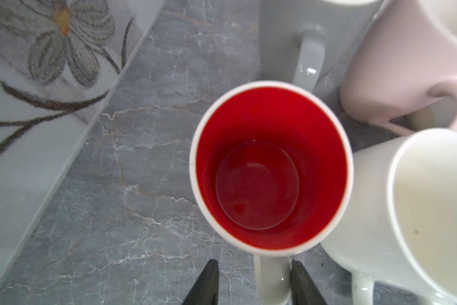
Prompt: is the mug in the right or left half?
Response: Right

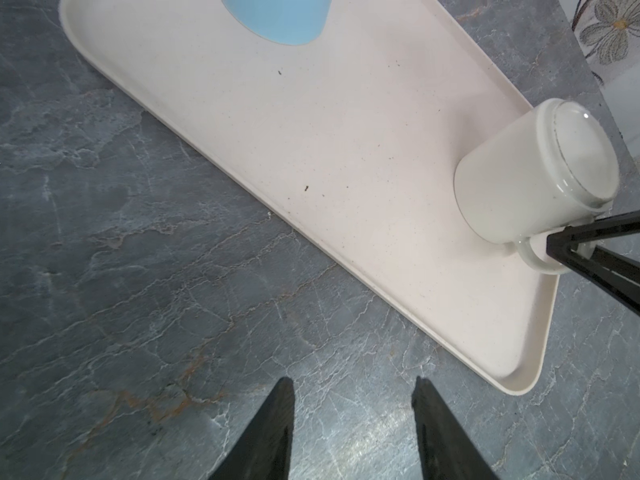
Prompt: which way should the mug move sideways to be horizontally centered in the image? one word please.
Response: Left

